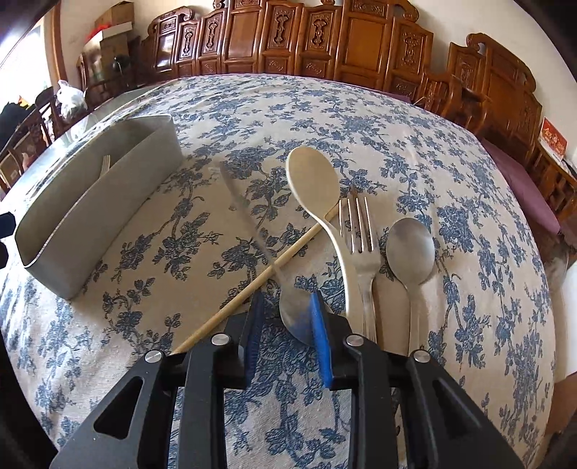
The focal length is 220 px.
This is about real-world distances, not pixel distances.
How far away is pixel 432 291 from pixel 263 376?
129 mm

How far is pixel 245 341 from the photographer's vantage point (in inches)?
3.26

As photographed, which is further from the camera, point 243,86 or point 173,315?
point 243,86

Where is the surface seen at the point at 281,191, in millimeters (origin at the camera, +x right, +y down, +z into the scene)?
(-5, -46, 191)

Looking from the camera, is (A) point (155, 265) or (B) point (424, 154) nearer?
(A) point (155, 265)

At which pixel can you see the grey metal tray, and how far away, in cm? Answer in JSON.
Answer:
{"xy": [108, 202], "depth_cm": 13.7}

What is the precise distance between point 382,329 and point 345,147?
21.1 cm

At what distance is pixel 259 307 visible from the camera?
0.11 meters

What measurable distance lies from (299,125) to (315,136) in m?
0.04

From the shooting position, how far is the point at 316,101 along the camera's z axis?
0.35 meters

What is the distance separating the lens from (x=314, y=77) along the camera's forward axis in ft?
3.13

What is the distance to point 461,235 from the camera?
6.66 inches

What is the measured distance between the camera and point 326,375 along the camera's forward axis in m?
0.07

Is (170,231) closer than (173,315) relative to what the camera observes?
No

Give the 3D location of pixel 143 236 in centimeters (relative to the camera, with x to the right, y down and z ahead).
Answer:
(-12.0, -0.6, 15.8)

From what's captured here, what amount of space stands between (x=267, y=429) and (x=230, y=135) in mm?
297

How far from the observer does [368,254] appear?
14.9cm

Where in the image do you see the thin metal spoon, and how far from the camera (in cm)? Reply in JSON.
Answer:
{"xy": [294, 316], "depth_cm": 12.4}

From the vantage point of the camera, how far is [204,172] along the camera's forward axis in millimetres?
206
